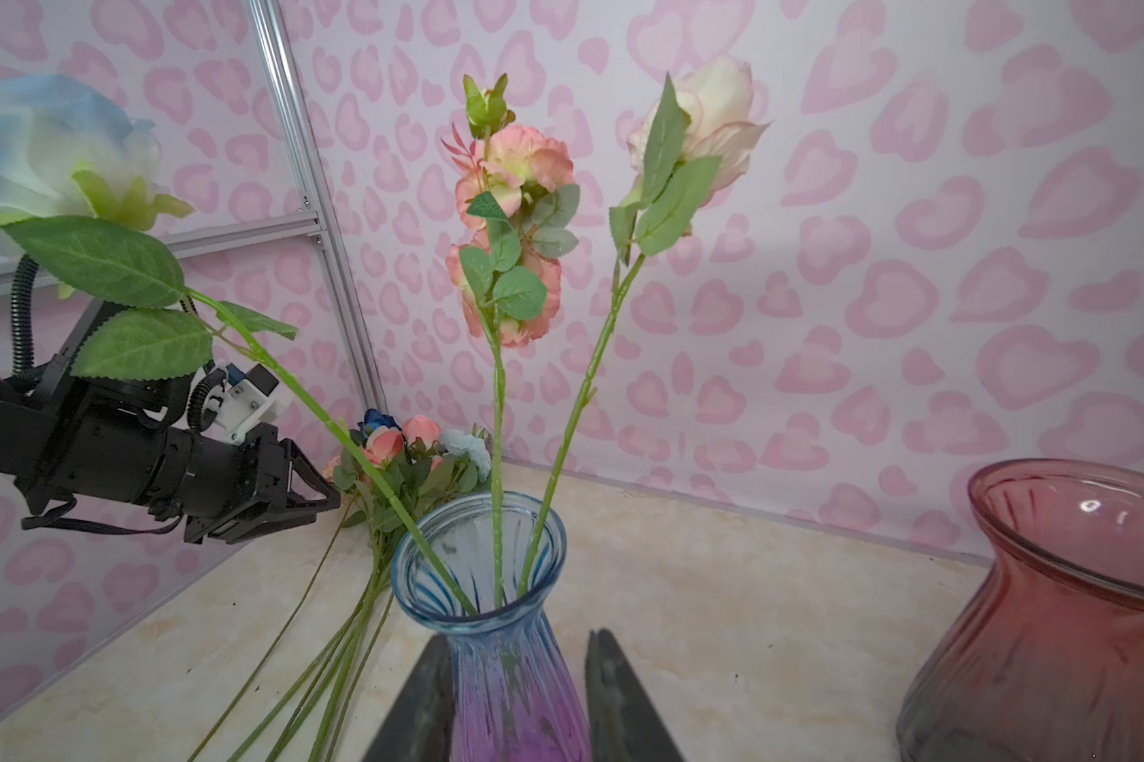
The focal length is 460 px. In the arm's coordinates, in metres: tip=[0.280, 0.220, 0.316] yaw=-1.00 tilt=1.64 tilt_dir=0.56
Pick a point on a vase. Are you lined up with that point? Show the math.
Vase: at (1031, 707)
Spot straight below the gripper: below the image
Gap right in the image ≈ 0.246 m
Gap up in the image ≈ 0.093 m
Image right, in the arm's axes = (cos(yaw), sin(yaw)) = (cos(-1.00), sin(-1.00)) = (0.540, -0.841)
Image up, in the arm's axes = (-sin(yaw), cos(yaw)) = (0.841, 0.540)
Move = gap right × image right + gap up × image up = 0.246 × (0.540, -0.841) + 0.093 × (0.841, 0.540) = (0.211, -0.157) m
New position = tip + move = (0.280, 0.220) + (0.211, -0.157) = (0.491, 0.063) m
Distance to move = √(0.211² + (-0.157)²) = 0.263 m
Lined up (within 0.02 m)? 0.263 ≥ 0.02, so no
